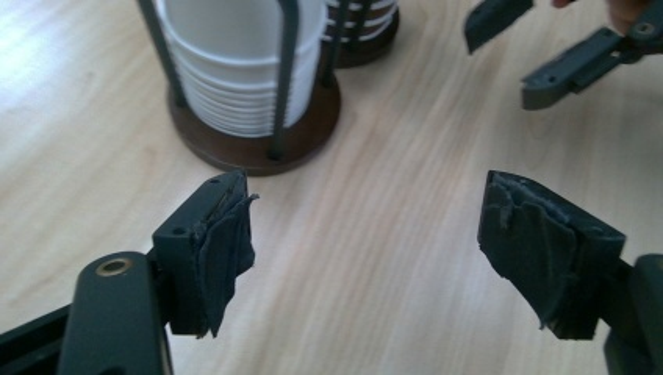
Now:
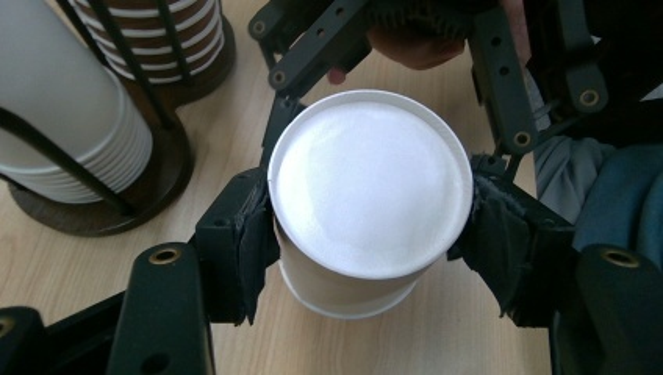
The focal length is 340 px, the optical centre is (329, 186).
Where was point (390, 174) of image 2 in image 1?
out of view
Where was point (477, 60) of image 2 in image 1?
moved
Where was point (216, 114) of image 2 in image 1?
[367, 87]
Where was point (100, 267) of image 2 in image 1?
hidden
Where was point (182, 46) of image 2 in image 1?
[371, 6]
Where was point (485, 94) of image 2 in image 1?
moved
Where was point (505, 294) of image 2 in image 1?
on the gripper
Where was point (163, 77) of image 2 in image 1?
[332, 35]
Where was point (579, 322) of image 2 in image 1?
on the gripper
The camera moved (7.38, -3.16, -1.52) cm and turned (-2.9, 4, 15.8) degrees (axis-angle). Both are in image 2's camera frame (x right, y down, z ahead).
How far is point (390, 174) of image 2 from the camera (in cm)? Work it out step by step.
Same point in image 1: out of view, so can't triangulate
Depth ≈ 8.8 cm
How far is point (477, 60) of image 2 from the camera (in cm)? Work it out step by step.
Same point in image 1: it moved, so can't triangulate
Depth ≈ 12.2 cm
